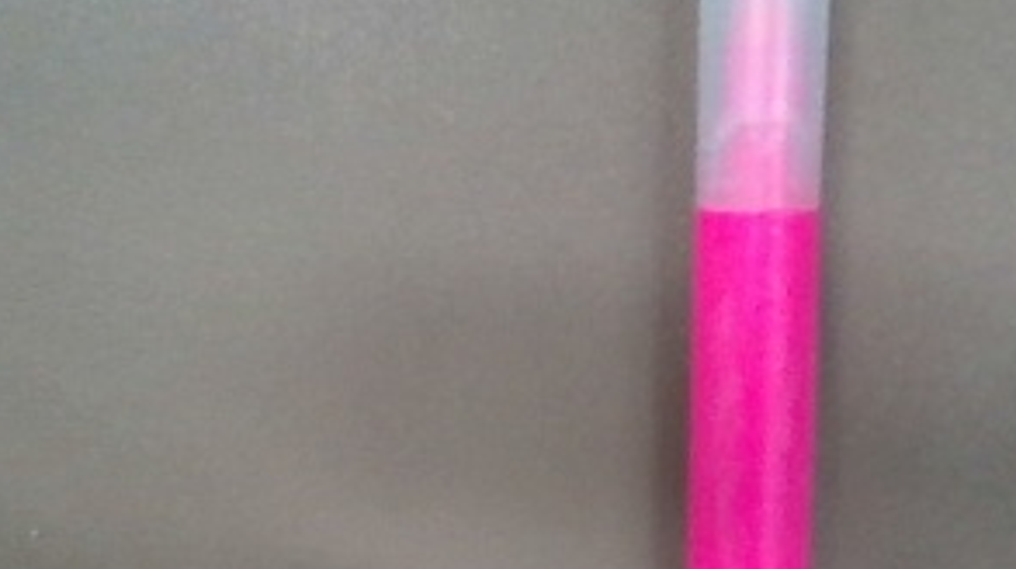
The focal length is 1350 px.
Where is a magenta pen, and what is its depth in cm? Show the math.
Location: (761, 57)
Endpoints: (692, 414), (813, 418)
Apparent span = √((813 - 692)² + (418 - 414)²) = 121 px
Real span ≈ 1.5 cm
Distance = focal length × real span / apparent span = 1350 × 1.5 / 121 = 16.7 cm
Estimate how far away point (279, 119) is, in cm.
17.0
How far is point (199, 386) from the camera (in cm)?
17.8
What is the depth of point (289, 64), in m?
0.17
